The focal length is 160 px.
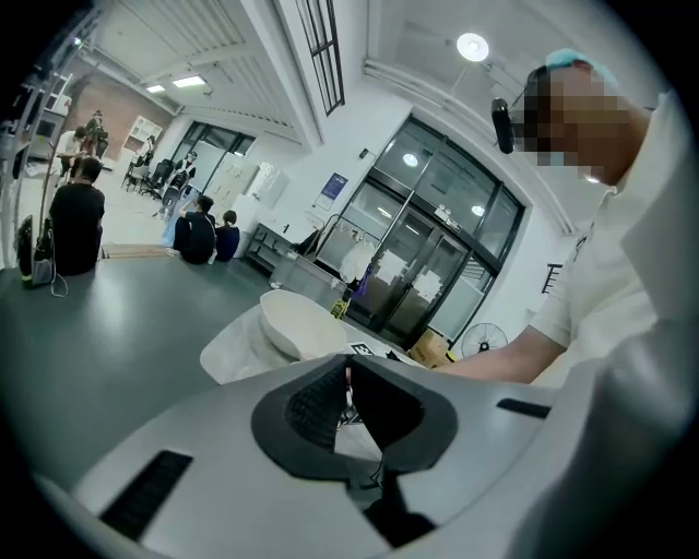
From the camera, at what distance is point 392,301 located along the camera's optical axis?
3.130 meters

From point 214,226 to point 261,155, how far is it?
78.58 inches

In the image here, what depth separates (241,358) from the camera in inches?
13.15

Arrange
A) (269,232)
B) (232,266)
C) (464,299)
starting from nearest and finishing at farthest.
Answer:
(232,266)
(269,232)
(464,299)

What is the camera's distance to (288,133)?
2.460 meters

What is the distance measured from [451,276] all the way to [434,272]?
41.1 cm

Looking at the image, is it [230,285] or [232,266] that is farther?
[232,266]

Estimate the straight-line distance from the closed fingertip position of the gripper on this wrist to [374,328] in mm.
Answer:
3284

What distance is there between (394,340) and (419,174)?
3422 mm

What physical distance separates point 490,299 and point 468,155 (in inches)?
127.46

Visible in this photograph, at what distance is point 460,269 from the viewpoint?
2993mm

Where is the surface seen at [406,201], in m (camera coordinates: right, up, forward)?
(1.103, 1.429, 2.858)

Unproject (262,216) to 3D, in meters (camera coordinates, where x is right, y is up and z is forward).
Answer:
(-1.472, 1.045, 2.576)

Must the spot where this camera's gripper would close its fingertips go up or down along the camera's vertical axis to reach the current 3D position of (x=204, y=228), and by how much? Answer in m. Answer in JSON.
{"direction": "up", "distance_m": 0.627}

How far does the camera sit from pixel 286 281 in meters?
2.436

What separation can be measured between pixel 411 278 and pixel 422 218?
1188 millimetres

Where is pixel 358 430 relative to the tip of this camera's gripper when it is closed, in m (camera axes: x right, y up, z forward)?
(0.018, -0.322, 0.207)

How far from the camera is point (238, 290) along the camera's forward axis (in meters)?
1.792

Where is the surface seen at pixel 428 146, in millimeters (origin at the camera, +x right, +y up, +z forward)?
(1715, 2787, 2780)

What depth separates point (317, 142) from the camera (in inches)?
98.88

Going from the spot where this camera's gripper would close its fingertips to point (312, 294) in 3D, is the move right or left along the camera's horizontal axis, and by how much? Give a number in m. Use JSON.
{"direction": "left", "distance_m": 0.538}

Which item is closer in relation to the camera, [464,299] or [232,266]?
[232,266]

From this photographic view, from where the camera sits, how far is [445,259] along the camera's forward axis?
9.898ft

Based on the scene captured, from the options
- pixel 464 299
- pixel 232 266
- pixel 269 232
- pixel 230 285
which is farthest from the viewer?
pixel 464 299

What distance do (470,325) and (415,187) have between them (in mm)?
3090

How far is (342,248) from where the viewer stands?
117.70 inches
